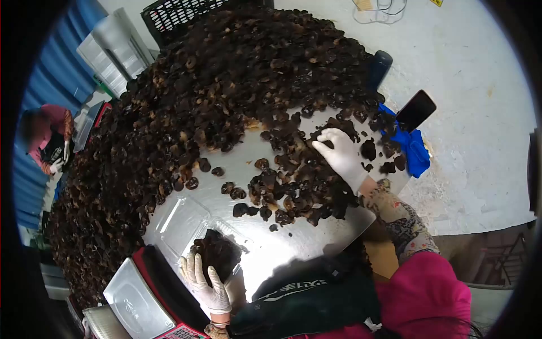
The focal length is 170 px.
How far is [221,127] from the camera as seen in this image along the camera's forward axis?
0.48 m

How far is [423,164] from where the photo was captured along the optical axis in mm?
403

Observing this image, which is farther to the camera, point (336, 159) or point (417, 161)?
point (417, 161)

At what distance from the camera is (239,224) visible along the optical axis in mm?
414

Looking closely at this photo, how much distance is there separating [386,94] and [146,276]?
93.1 cm

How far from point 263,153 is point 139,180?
0.42 m

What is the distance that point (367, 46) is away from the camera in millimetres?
393

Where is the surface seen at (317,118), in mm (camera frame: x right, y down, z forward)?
(127, -164, 502)

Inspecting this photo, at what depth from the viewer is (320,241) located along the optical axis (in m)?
0.39

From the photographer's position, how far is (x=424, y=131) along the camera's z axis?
0.41m

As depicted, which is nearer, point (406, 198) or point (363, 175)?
point (363, 175)

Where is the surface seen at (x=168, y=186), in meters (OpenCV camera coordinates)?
(-0.317, 0.042, 0.440)

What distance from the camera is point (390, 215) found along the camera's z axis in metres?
0.28

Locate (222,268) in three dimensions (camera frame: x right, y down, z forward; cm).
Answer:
(-12.9, 23.0, 35.2)

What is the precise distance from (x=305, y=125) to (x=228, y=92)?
250 millimetres

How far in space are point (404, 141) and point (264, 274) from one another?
1.896 feet

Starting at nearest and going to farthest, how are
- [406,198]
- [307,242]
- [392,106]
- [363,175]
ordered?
[363,175] < [307,242] < [392,106] < [406,198]

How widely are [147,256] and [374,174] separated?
72.8cm

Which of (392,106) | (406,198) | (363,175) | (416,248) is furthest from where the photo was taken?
(406,198)

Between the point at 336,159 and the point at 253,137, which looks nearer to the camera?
the point at 336,159

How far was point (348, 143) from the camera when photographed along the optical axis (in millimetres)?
337

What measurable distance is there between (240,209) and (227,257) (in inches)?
4.88

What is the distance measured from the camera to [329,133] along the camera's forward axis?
364 mm
